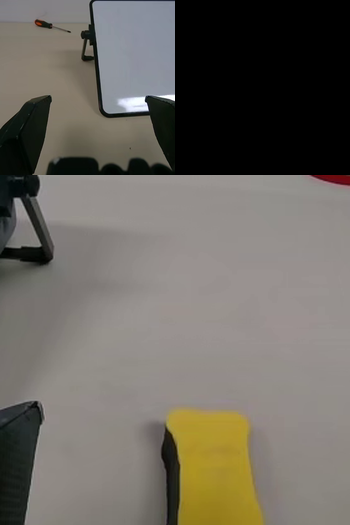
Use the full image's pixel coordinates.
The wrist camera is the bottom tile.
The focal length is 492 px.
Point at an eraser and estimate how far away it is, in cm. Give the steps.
Pixel: (213, 488)
Edge pixels: (167, 490), (255, 489)
Size in pixels = sqrt((255 - 167)**2 + (490 - 489)**2) = 88 px
Real size ~ 3.4 cm
Depth = focal length * real size / size in pixels = 492 * 3.4 / 88 = 19.0 cm
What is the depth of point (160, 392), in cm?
25.6
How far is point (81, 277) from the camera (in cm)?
33.2
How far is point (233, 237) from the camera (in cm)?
41.1
